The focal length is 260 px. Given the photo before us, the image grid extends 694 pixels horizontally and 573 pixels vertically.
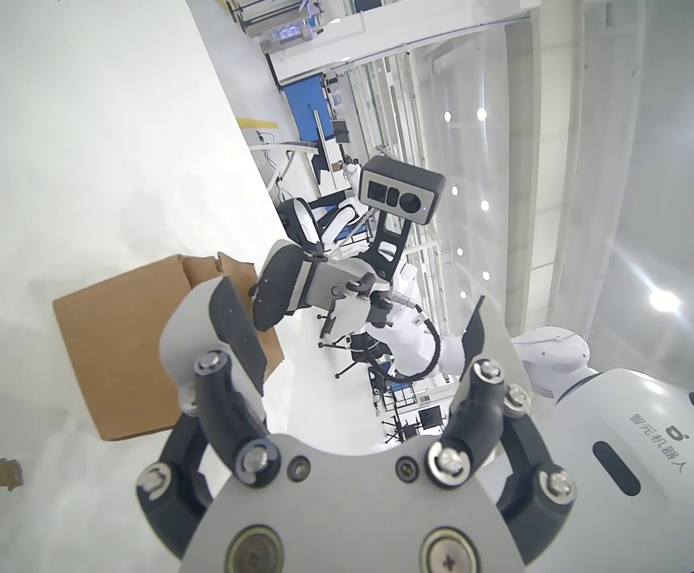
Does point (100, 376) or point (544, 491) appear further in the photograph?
point (100, 376)

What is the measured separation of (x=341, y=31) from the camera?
153.59 inches

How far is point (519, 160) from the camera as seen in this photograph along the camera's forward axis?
4.233 metres

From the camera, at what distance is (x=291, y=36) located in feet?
13.118

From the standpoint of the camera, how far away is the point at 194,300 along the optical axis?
0.085 meters

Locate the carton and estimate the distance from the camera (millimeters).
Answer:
(120, 348), 130 millimeters

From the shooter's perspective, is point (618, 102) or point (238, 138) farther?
point (618, 102)

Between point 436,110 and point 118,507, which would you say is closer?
point 118,507

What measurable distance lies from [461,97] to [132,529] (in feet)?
20.665

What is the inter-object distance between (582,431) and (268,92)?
5184mm

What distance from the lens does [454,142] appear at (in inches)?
212.71

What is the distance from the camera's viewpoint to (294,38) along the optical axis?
4.029 metres

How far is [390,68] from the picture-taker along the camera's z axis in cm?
506.8

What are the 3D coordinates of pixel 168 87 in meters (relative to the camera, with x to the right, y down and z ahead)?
(-0.224, -0.238, 0.291)

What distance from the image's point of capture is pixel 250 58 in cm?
350.8

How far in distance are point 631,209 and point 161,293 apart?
4800 mm

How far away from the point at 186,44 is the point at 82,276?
43.0 centimetres

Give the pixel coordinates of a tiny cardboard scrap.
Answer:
(10, 471)

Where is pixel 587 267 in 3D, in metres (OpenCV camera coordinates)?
(3.689, -0.300, 3.943)
